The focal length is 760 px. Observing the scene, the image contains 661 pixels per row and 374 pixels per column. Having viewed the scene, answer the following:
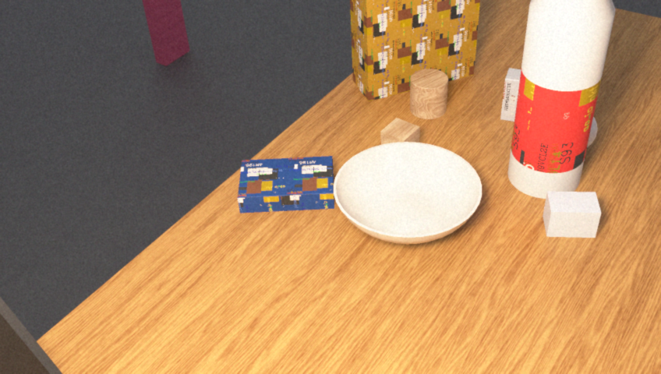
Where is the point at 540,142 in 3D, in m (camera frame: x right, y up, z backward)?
(0.243, 0.051, -0.877)

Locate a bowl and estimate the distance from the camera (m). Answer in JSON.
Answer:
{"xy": [408, 192], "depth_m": 0.940}

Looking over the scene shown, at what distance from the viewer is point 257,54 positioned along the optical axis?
2.573 m

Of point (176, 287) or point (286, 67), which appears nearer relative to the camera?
point (176, 287)

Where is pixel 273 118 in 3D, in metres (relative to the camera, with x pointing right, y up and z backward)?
(-0.170, 0.207, -2.277)

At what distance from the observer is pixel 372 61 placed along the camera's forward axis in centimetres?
106.5

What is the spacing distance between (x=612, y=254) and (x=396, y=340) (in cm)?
27.2

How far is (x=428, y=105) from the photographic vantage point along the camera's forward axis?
1048mm

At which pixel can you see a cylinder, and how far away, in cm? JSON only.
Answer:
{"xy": [429, 93], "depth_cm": 103.6}

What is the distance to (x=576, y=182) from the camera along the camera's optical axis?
92.5 cm

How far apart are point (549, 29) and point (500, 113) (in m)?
0.284

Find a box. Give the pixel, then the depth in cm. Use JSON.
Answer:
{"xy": [286, 185], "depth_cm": 92.8}

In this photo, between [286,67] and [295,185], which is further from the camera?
[286,67]

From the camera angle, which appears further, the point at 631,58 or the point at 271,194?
the point at 631,58

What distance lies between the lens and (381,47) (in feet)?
3.463

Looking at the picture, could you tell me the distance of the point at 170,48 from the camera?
2.522 meters

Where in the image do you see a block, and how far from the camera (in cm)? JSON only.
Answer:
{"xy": [571, 214], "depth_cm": 85.0}

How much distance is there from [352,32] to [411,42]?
0.284 ft

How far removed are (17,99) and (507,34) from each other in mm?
1757

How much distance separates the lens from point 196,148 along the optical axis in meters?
2.179

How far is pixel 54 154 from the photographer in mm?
2190
